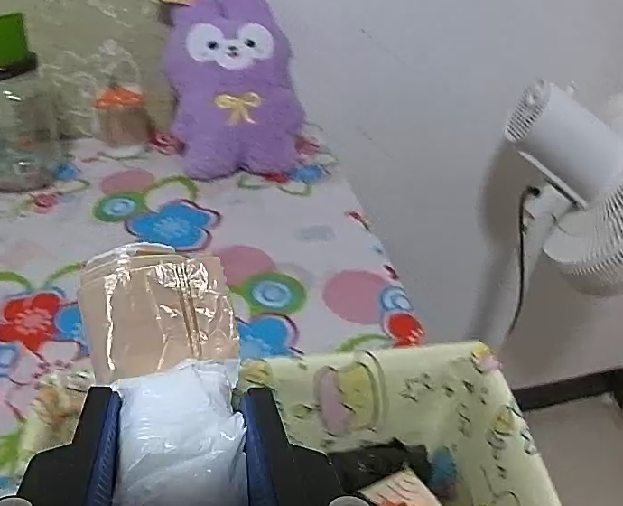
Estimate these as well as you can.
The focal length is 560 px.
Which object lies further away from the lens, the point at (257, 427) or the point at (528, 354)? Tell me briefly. Probably the point at (528, 354).
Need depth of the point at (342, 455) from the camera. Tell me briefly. Estimated at 22.5 cm.
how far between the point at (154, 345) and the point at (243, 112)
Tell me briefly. 45.3 cm
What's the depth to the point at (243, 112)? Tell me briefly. Somewhere near 54.1 cm.
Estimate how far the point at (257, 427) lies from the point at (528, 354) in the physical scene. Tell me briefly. Roughly 115.1 cm in a straight line.
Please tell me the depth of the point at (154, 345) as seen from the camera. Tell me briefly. Its depth is about 11.8 cm.
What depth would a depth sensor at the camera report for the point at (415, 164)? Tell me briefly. The depth is 78.5 cm.
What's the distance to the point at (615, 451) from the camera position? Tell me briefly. Around 116.9 cm.
